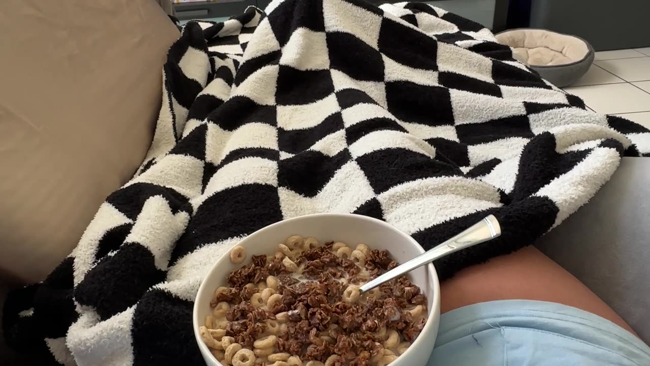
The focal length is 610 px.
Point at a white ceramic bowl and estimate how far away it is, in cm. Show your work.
Location: (329, 233)
Opposite edges: (218, 261), (436, 274)
Size in pixels = sqrt((436 - 218)^2 + (274 - 261)^2) = 218 px
Real size: about 14.7 cm
Depth = focal length * real size / size in pixels = 610 * 14.7 / 218 = 41.1 cm
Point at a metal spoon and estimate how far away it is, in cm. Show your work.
Location: (443, 250)
Opposite edges: (359, 289), (498, 222)
Size in pixels = sqrt((498 - 359)^2 + (289 - 222)^2) = 154 px
Real size: about 9.9 cm
Depth = focal length * real size / size in pixels = 610 * 9.9 / 154 = 39.2 cm
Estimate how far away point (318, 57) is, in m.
0.624
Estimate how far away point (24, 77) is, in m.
0.471
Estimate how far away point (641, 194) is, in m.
0.440
